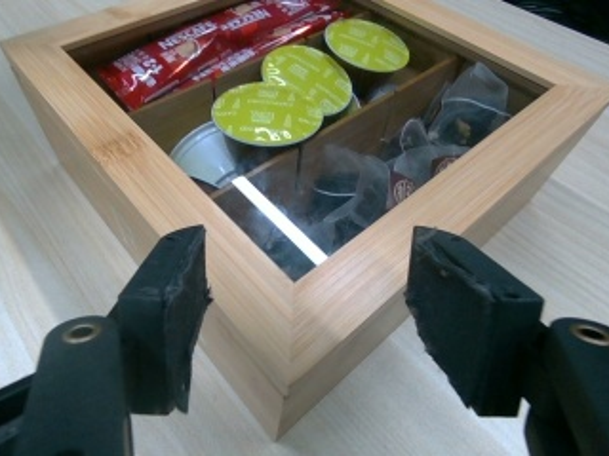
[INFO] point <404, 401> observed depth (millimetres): 201
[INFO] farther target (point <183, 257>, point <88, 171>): point <88, 171>
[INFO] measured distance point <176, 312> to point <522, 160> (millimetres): 166
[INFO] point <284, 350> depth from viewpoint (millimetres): 121
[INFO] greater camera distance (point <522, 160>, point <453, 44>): point <453, 44>
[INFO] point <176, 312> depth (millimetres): 70
